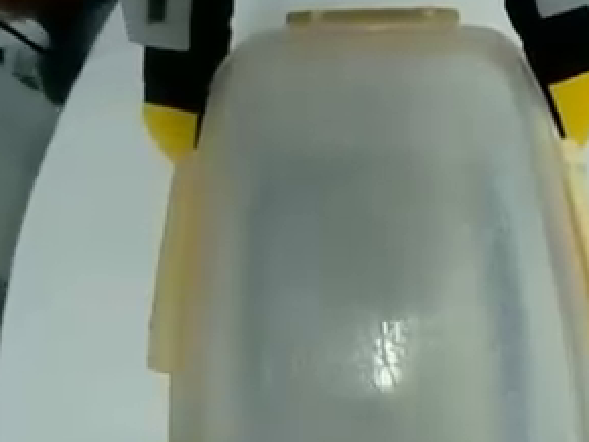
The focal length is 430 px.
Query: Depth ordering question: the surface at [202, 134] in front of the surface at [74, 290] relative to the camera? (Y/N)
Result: Y
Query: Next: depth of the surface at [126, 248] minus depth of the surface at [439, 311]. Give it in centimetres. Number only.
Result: 10.6
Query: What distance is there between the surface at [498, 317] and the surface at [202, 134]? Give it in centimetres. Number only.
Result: 9.8
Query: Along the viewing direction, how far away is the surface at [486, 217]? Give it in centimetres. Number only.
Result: 10.1
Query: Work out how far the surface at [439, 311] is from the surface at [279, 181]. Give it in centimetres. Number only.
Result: 5.4
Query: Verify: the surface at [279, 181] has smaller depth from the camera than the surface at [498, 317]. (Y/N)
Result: N
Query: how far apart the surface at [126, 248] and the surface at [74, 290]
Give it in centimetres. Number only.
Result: 3.7
